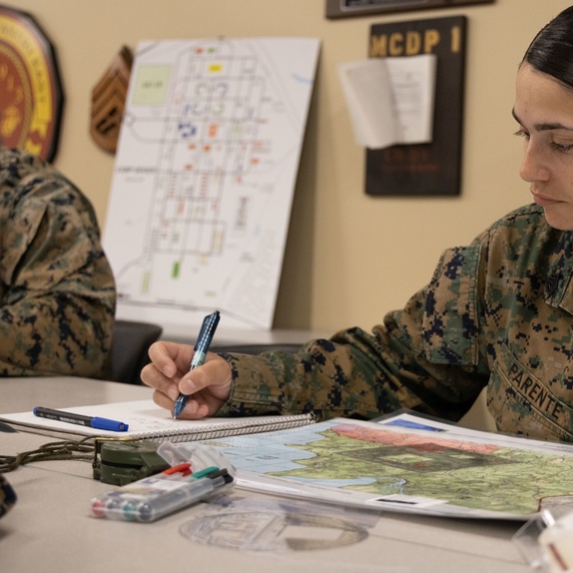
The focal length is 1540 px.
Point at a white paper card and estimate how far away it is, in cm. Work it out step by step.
Position in the image: (390, 99)
Endpoints: (341, 85), (433, 111)
Size in pixels = √((433 - 341)² + (111 - 85)²) = 96 px
True size ≈ 15.7 cm
Distance from the camera = focal length × true size / size in pixels = 1540 × 15.7 / 96 = 251.9 cm
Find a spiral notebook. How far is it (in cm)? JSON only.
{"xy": [151, 422], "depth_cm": 144.5}
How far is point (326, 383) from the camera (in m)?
1.576
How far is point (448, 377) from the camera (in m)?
1.655
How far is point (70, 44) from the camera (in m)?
3.071
